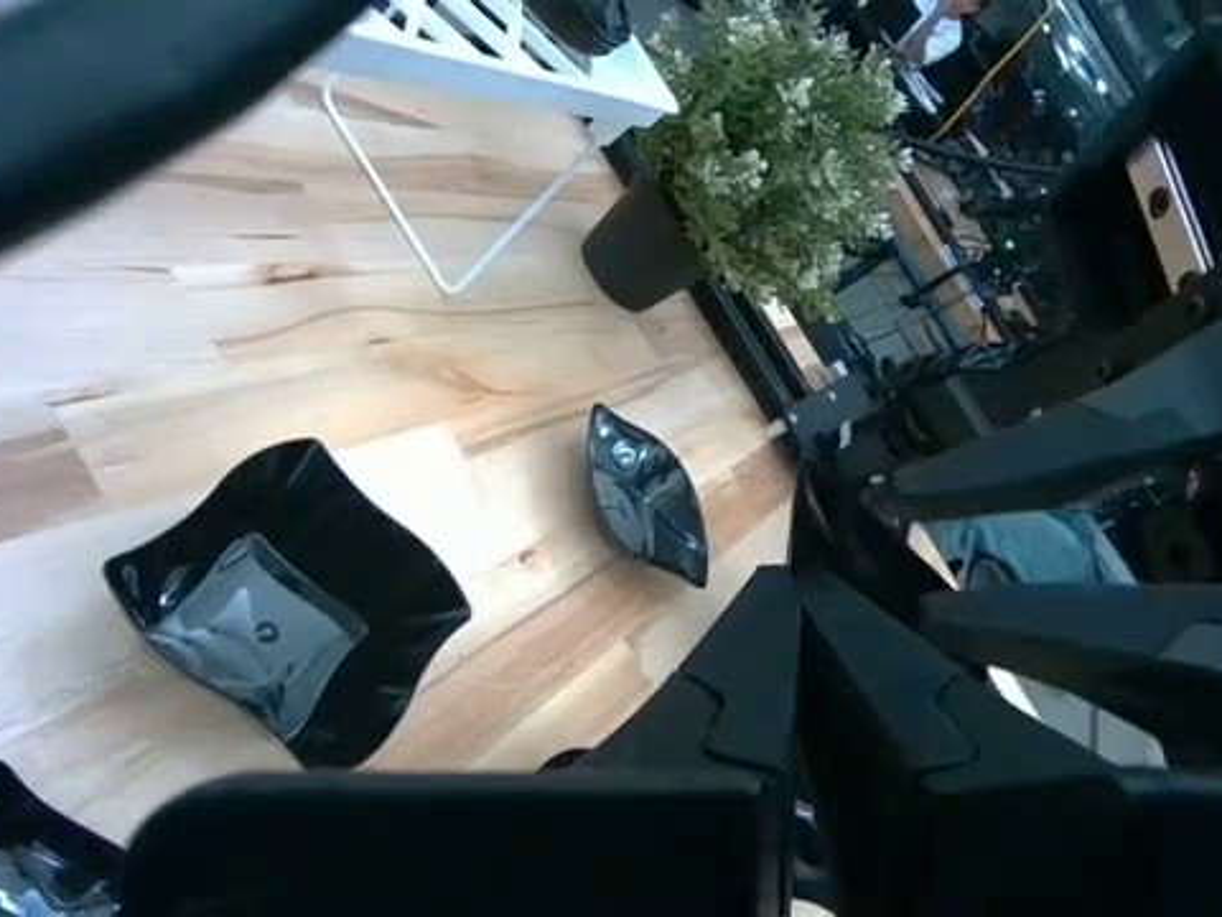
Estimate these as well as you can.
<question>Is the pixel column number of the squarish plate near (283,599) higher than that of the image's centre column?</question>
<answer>no</answer>
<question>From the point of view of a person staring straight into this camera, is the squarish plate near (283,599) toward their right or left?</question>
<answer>right</answer>
